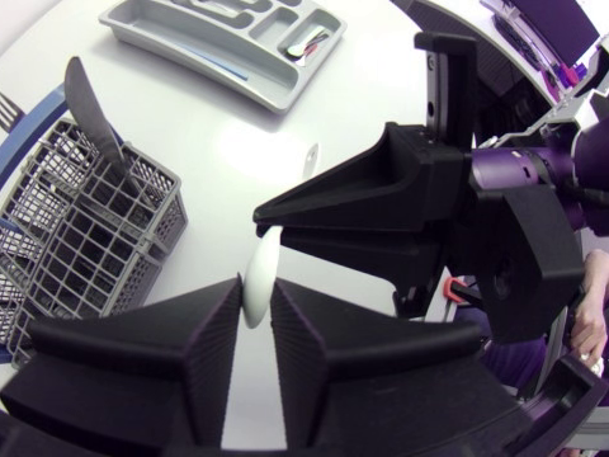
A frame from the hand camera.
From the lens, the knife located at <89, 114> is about 118 mm away.
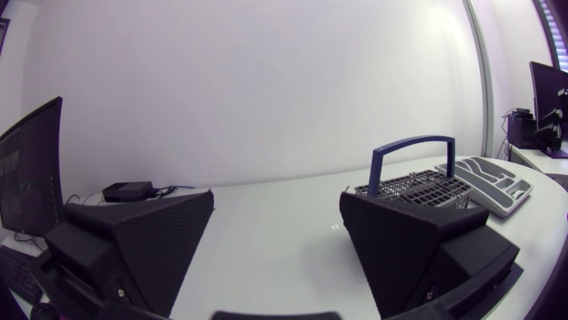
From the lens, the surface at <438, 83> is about 775 mm away.
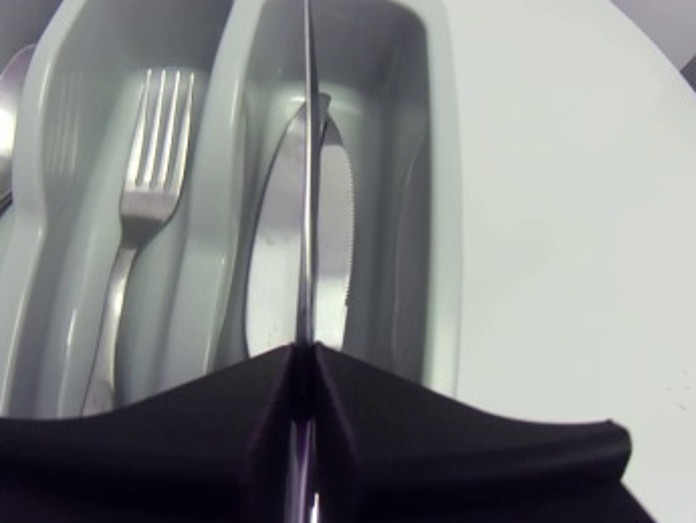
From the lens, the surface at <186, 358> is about 123 mm away.
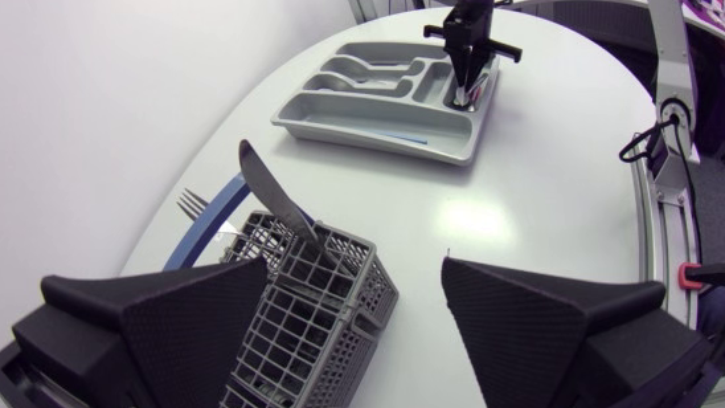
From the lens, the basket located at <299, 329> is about 226 mm away.
